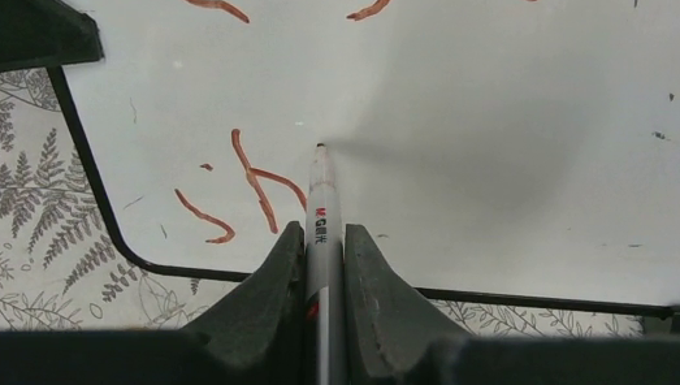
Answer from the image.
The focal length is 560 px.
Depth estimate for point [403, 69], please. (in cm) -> It's roughly 19 cm from the lens.
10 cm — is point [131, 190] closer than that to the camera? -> No.
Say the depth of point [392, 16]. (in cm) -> It's roughly 18 cm from the lens.
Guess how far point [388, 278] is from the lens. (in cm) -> It's 10 cm away.
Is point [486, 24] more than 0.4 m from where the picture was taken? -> No.
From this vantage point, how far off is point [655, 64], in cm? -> 17 cm.
